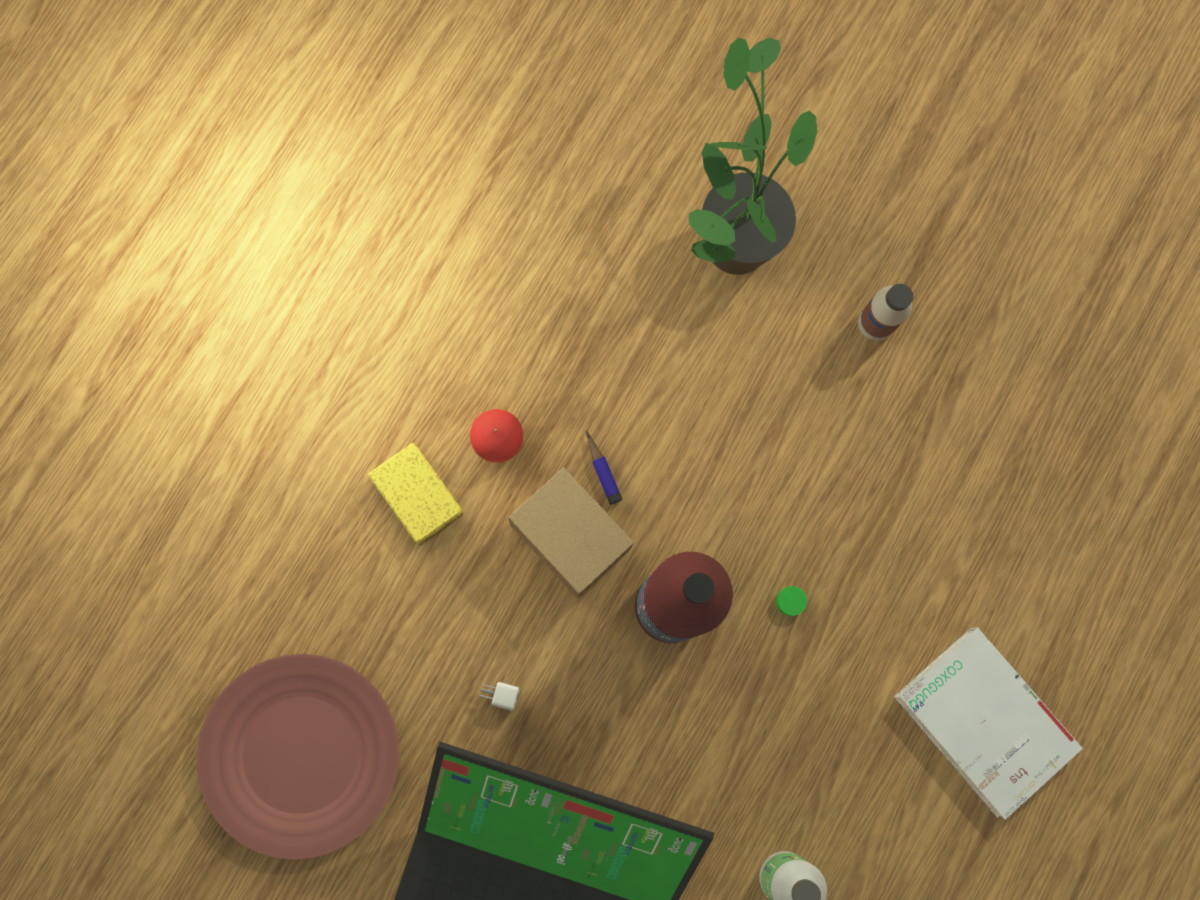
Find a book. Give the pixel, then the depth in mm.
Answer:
(988, 723), 1630 mm

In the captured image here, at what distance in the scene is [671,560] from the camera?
1.436m

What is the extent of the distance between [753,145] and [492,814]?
779 millimetres

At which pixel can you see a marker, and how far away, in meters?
[604,473], 1.675 meters

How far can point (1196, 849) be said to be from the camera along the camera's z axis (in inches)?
64.66

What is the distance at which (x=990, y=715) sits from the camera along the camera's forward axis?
1631 millimetres

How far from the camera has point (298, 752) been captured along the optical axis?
63.66 inches

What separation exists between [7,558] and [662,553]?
78.5cm

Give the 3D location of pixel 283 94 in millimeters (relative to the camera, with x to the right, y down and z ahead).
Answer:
(-404, -454, 1761)

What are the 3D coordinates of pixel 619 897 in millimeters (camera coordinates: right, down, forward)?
(23, 516, 1591)

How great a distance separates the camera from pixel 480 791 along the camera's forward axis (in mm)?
1505

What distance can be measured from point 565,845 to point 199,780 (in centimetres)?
43.2

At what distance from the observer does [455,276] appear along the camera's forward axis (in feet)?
5.670

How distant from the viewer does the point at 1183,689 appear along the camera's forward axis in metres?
1.675

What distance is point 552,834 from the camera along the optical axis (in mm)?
1530

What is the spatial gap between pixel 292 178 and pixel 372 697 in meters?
0.657

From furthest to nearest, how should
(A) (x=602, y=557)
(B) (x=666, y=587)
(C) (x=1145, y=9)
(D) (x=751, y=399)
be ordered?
1. (C) (x=1145, y=9)
2. (D) (x=751, y=399)
3. (A) (x=602, y=557)
4. (B) (x=666, y=587)

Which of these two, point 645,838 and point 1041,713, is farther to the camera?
point 1041,713

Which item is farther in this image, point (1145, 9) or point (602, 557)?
point (1145, 9)
